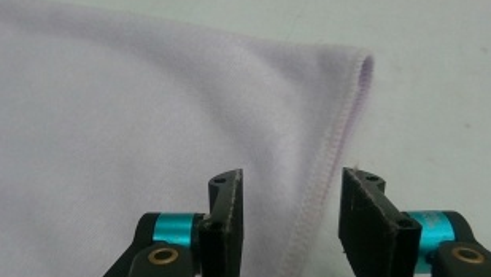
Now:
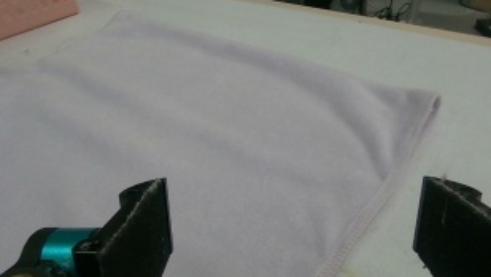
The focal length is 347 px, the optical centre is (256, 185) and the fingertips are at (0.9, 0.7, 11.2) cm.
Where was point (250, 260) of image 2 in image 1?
out of view
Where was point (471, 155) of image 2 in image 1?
[431, 144]
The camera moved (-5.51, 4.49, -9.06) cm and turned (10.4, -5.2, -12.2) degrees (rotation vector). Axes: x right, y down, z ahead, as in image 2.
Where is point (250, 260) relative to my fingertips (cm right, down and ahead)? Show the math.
Match in image 1: out of view, so can't triangulate
Depth by eye ≈ 17.9 cm
Right of the camera = (x - centre x) · depth / focal length = (250 - 256) · 17.9 / 347 = -0.3 cm
Down from the camera = (y - centre y) · depth / focal length = (260 - 185) · 17.9 / 347 = 3.9 cm
Offset = (right, down, depth) - fingertips = (-0.3, 3.9, 17.9) - (0.9, 0.7, 11.2) = (-1.2, 3.2, 6.7) cm
Would closing now pinch that exact spot? no
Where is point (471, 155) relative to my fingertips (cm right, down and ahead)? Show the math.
Match in image 1: (431, 144)
Lens distortion: small
With the camera's turn undone = (431, 144) rotated by (-10.4, 5.2, 12.2) degrees = (472, 250)
Shift in y = 250 - 155 = 95 px
Pixels from centre = 250 - 185 = 65 px
Depth = (focal length · move down - pixels from centre · move ahead) / shift = (347 · 4.49 - 65 · (-9.06)) / 95 = (1558.03 - (-588.9)) / 95 = 2146.93 / 95 = 22.6 cm
Right of the camera = (x - centre x) · depth / focal length = (471 - 256) · 22.6 / 347 = 14.0 cm
Down from the camera = (y - centre y) · depth / focal length = (155 - 185) · 22.6 / 347 = -2.0 cm
Offset = (right, down, depth) - fingertips = (14.0, -2.0, 22.6) - (0.9, 0.7, 11.2) = (13.1, -2.7, 11.4) cm
Would closing now pinch that exact spot? no
